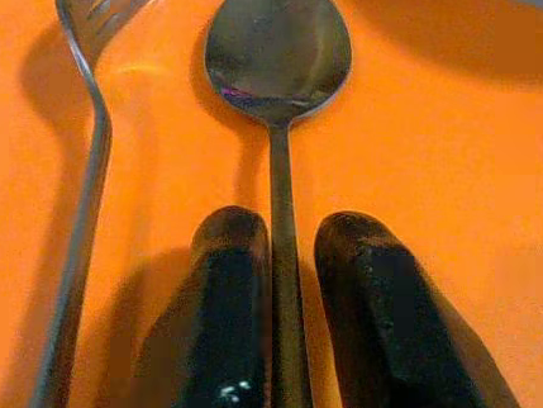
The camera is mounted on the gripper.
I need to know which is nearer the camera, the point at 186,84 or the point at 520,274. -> The point at 520,274
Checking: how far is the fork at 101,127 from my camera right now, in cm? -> Roughly 12.4 centimetres
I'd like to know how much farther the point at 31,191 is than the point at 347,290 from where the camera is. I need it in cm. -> Roughly 4.0 centimetres
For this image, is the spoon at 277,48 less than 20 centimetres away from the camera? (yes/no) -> Yes
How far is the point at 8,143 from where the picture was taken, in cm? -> Roughly 12.4 centimetres
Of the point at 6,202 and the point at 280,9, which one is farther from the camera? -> The point at 280,9
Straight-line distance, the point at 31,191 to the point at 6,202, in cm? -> Roughly 0.6 centimetres
